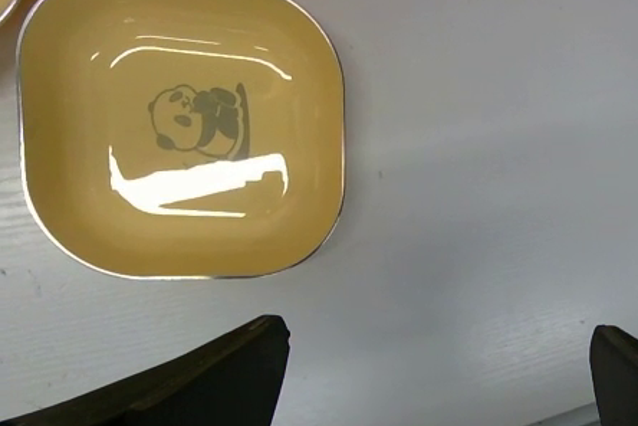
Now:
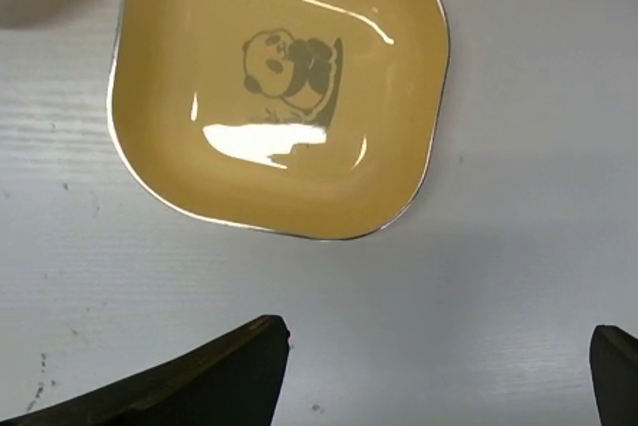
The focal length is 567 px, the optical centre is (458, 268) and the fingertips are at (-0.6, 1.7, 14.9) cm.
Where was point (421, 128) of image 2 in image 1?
[333, 150]
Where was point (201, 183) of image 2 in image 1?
[135, 245]
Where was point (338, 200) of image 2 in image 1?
[269, 235]
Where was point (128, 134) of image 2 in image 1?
[50, 212]
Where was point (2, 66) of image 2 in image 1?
out of view
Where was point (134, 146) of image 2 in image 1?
[58, 222]
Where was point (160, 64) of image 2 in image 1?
[69, 140]
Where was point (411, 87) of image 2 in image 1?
[316, 115]
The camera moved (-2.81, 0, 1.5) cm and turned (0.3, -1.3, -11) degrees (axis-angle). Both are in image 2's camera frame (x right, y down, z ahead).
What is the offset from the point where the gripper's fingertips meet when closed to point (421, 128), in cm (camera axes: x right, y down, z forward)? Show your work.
Same point in image 1: (333, 150)
Lens distortion: small
With the camera's turn undone = (333, 150) rotated by (-0.3, 1.3, 11) degrees = (371, 133)
Disparity in x = 371 - 421 = -50 px
Pixels from centre = 371 - 458 = -87 px
Depth = (focal length * move right - pixels from centre * move ahead) / disparity = (567 * (-2.81) - (-87) * 1.5) / (-50) = (-1593.27 - (-130.5)) / (-50) = -1462.77 / (-50) = 29.3 cm
Right of the camera = (x - centre x) * depth / focal length = (421 - 458) * 29.3 / 567 = -1.9 cm
Down from the camera = (y - centre y) * depth / focal length = (128 - 268) * 29.3 / 567 = -7.2 cm
Offset = (right, down, depth) - fingertips = (-1.9, -7.2, 29.3) - (-0.6, 1.7, 14.9) = (-1.3, -8.9, 14.4) cm
Between the fingers? no
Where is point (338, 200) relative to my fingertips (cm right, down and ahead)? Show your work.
Same point in image 1: (269, 235)
Lens distortion: small
With the camera's turn undone = (269, 235) rotated by (-0.3, 1.3, 11) degrees = (293, 204)
Disparity in x = 293 - 338 = -45 px
Pixels from centre = 293 - 458 = -165 px
Depth = (focal length * move right - pixels from centre * move ahead) / disparity = (567 * (-2.81) - (-165) * 1.5) / (-45) = (-1593.27 - (-247.5)) / (-45) = -1345.77 / (-45) = 29.9 cm
Right of the camera = (x - centre x) * depth / focal length = (338 - 458) * 29.9 / 567 = -6.3 cm
Down from the camera = (y - centre y) * depth / focal length = (200 - 268) * 29.9 / 567 = -3.6 cm
Offset = (right, down, depth) - fingertips = (-6.3, -3.6, 29.9) - (-0.6, 1.7, 14.9) = (-5.7, -5.3, 15.0) cm
Between the fingers? no
